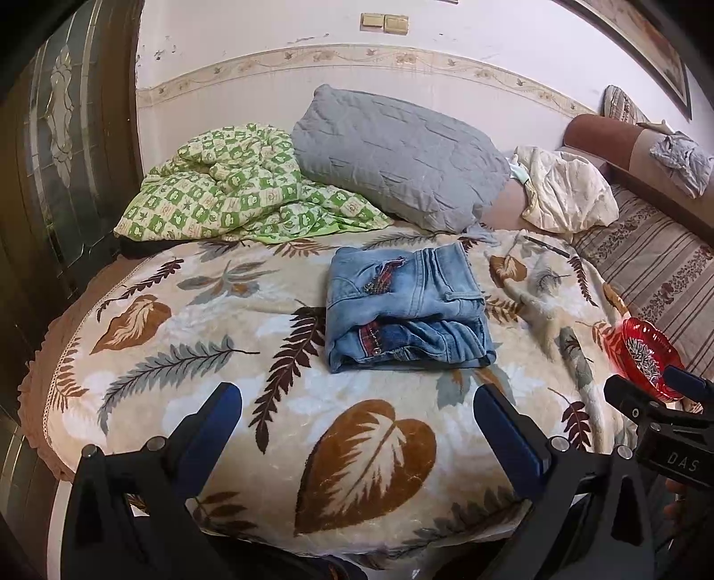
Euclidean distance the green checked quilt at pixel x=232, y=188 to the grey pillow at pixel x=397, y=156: 40.4 cm
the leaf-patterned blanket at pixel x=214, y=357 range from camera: 30.0 cm
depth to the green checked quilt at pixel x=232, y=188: 55.6 cm
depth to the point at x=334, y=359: 29.1 cm
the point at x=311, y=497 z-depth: 19.7 cm
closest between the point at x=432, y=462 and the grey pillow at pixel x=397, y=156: The point at x=432, y=462
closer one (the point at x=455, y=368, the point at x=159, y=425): The point at x=159, y=425
